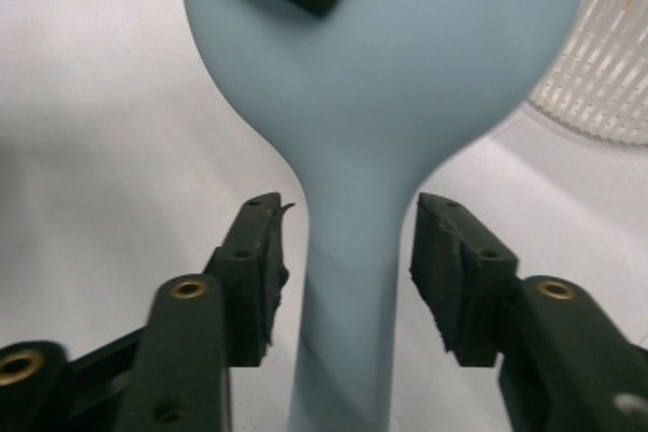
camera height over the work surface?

It's 16.8 cm up.

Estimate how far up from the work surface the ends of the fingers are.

The tips are 7.3 cm up.

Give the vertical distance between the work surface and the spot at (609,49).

Its height is 5.5 cm.

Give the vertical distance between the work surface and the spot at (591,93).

Its height is 2.9 cm.

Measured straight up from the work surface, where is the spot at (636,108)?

It's 2.8 cm up.

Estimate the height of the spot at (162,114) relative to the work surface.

Its height is 0.0 cm.

